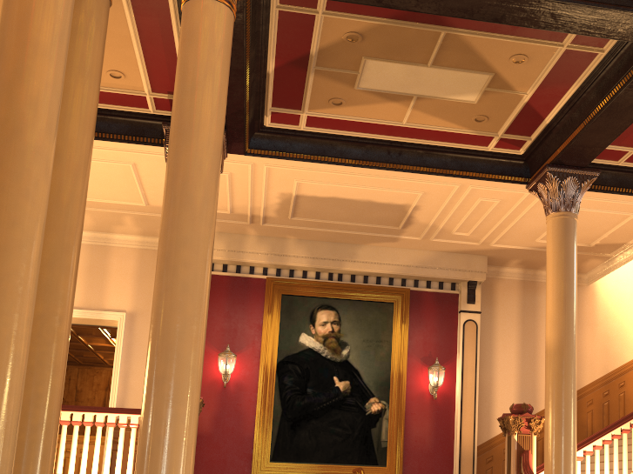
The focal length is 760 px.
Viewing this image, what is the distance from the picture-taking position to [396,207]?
1147 centimetres

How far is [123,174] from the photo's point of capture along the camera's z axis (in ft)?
36.0

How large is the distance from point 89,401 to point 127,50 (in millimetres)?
11893

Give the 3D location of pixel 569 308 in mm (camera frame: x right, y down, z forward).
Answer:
(2869, 793, 8378)

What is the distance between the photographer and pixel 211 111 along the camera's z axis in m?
5.23

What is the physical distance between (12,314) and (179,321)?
1088 millimetres

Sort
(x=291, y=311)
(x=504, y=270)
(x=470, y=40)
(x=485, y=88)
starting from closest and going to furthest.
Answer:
1. (x=470, y=40)
2. (x=485, y=88)
3. (x=291, y=311)
4. (x=504, y=270)

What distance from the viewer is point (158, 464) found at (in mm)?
4445

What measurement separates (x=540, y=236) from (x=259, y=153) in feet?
17.7

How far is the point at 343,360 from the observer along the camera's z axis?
508 inches

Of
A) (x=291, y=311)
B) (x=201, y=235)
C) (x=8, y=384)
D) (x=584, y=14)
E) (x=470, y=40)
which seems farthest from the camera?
(x=291, y=311)

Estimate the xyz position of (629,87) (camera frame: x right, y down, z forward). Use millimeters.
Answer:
(2890, -1381, 7125)

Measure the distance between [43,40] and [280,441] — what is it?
30.2 ft

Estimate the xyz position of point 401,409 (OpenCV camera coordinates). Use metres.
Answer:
(1.50, 2.95, 12.69)

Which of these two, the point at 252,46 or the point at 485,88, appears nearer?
the point at 252,46

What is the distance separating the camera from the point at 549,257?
8679 mm

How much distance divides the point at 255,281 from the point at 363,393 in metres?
2.71

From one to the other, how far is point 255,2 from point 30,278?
11.9 feet

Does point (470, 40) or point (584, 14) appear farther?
point (470, 40)

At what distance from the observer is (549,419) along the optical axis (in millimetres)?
8046

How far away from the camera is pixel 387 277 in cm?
1351

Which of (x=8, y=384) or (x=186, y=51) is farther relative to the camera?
(x=186, y=51)

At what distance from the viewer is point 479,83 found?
7855 millimetres
